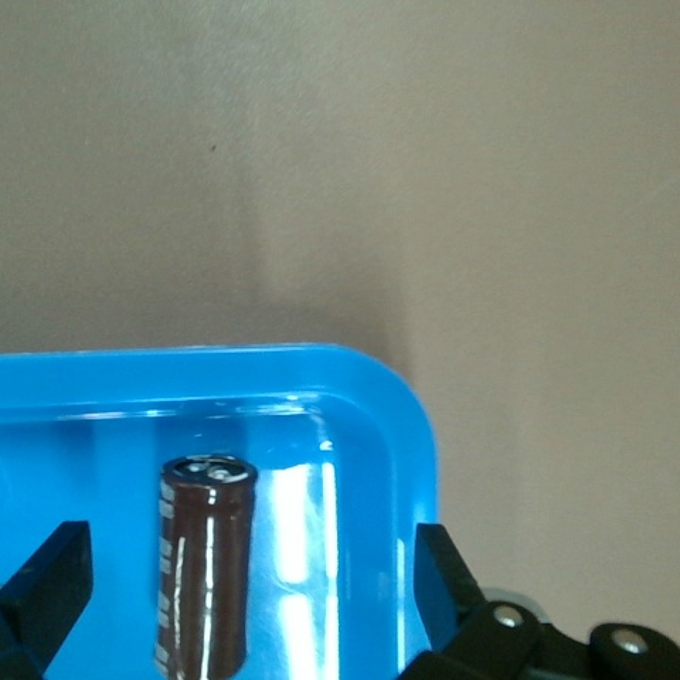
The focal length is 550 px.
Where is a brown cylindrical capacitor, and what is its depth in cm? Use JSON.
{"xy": [206, 489], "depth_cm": 15.2}
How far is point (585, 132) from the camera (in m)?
0.186
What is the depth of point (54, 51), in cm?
16.7
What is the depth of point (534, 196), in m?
0.186
